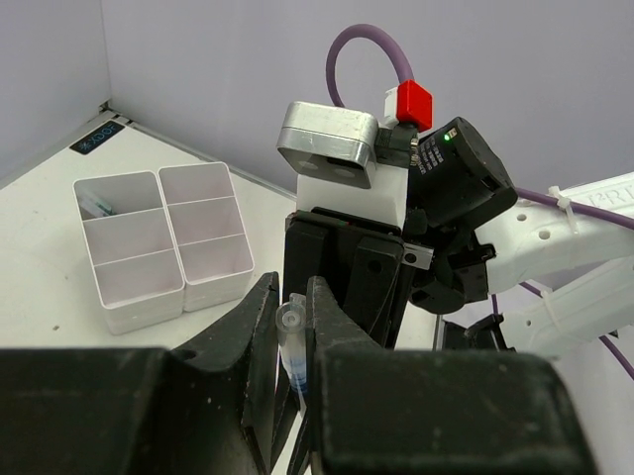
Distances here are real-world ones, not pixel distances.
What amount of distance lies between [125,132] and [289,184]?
326 millimetres

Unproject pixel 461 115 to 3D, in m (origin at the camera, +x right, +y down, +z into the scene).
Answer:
(0.233, -0.194, 0.595)

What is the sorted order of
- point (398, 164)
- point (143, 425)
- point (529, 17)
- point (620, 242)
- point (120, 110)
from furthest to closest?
point (120, 110)
point (529, 17)
point (620, 242)
point (398, 164)
point (143, 425)

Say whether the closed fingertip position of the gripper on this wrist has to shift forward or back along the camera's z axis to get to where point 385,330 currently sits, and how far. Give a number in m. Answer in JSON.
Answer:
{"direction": "forward", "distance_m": 0.068}

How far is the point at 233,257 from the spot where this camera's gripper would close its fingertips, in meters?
0.426

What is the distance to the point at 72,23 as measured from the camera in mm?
624

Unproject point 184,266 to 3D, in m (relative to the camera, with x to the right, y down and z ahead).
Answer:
(-0.168, 0.034, 0.525)

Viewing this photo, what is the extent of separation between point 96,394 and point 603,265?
1.560 ft

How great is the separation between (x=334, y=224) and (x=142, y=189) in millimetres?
390

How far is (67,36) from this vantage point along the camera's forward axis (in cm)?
62.6

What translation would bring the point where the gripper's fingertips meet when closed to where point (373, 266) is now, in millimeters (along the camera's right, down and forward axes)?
(36, -5, 36)

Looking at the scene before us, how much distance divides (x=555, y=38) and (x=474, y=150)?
1.318ft

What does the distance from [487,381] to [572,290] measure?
462mm

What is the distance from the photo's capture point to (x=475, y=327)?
1.692 ft

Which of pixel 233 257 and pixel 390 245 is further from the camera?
pixel 233 257

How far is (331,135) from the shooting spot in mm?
163

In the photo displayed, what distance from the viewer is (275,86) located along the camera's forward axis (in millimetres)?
658

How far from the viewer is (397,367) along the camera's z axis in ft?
0.109

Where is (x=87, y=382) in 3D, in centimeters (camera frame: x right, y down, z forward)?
(-1.9, 1.2, 3.2)

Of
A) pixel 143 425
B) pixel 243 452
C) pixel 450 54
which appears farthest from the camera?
pixel 450 54

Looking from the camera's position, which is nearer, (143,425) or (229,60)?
(143,425)

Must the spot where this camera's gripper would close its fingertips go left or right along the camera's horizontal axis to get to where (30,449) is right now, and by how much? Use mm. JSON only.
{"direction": "left", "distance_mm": 16}

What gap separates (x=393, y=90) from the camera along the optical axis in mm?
174

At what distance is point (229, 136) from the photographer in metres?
0.756

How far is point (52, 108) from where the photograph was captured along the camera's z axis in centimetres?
66.0

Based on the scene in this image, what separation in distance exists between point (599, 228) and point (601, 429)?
502 mm

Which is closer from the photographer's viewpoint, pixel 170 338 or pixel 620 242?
pixel 620 242
